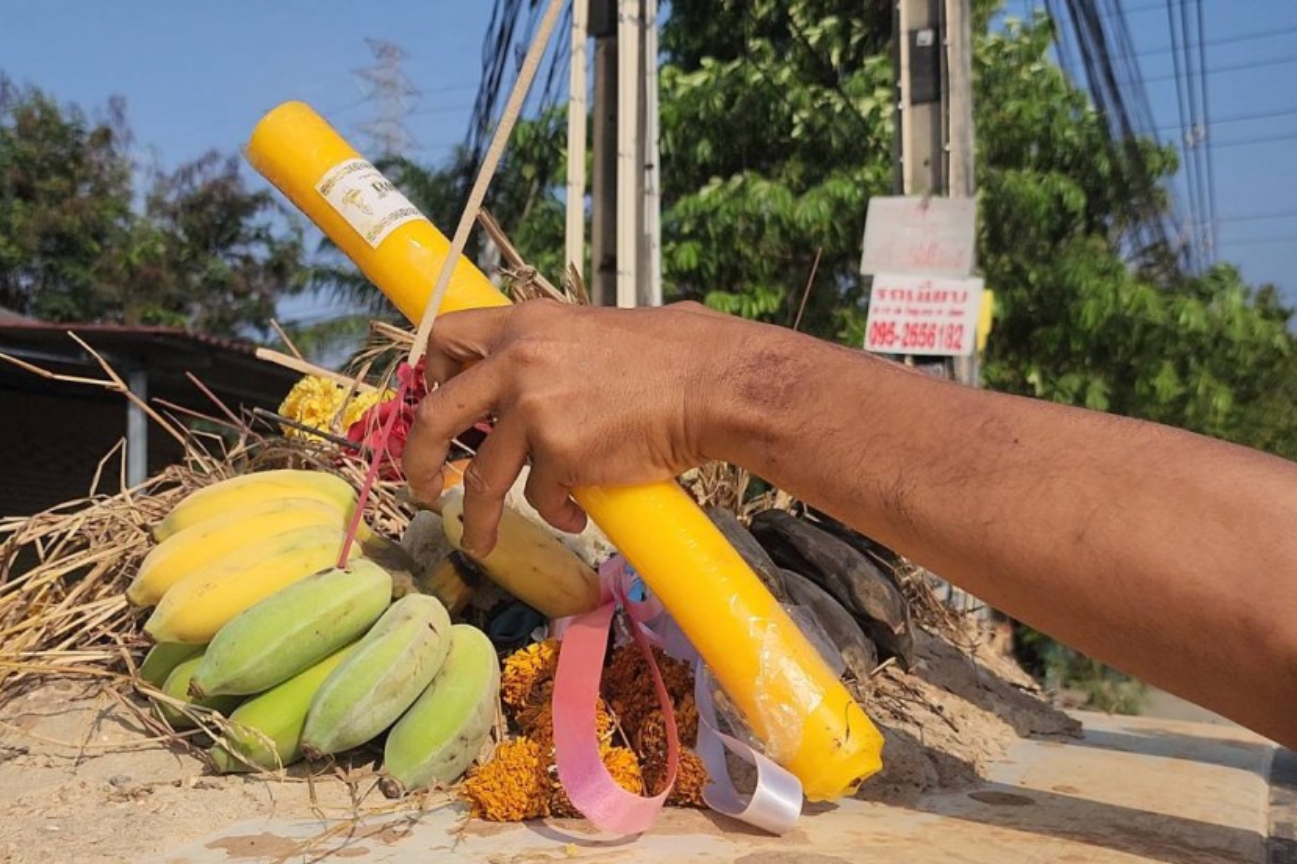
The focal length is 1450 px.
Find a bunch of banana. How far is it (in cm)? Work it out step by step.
Position in the image: (321, 633)
Edge pixels: (129, 587), (498, 676)
Size in the image = √((498 - 129)² + (676 - 587)²) = 380 px
Real size ≈ 15.1 cm
Distance = focal length · real size / size in the image = 1450 · 15.1 / 380 = 57.6 cm
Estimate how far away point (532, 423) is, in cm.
44.0
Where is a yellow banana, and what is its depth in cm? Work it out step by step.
Position in the image: (227, 540)
Edge pixels: (132, 581), (334, 504)
Size in the image = √((334 - 132)² + (581 - 504)²) = 216 px
Real size ≈ 9.3 cm
Distance = focal length · real size / size in the image = 1450 · 9.3 / 216 = 62.4 cm
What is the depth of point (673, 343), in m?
0.424
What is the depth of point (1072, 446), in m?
0.362
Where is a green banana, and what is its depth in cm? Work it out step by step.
Position in the image: (293, 630)
Edge pixels: (194, 684), (388, 576)
Size in the image = √((388 - 194)² + (684 - 576)²) = 222 px
Real size ≈ 8.6 cm
Distance = focal length · real size / size in the image = 1450 · 8.6 / 222 = 56.2 cm
